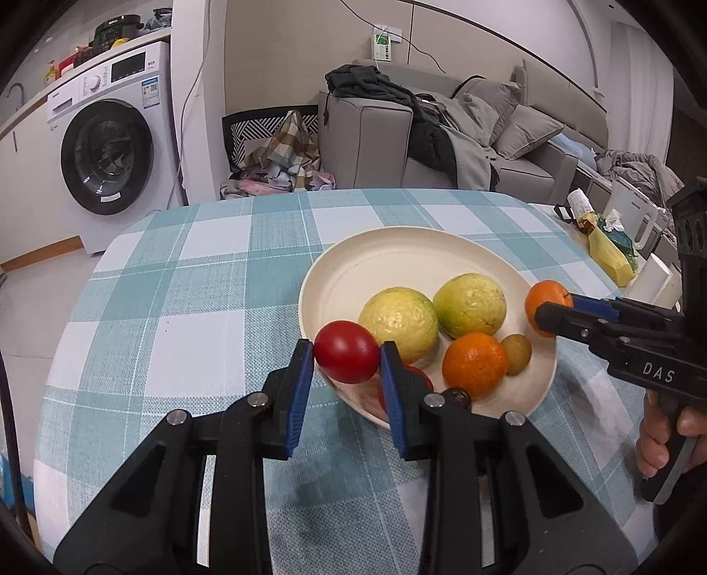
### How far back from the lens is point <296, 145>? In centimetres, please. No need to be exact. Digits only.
129

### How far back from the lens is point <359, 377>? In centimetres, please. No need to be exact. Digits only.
12

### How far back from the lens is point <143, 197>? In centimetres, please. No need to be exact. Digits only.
82

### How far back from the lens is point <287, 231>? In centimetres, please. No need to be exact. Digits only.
29

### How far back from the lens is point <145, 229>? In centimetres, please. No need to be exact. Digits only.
28

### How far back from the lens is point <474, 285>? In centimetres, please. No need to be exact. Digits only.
16

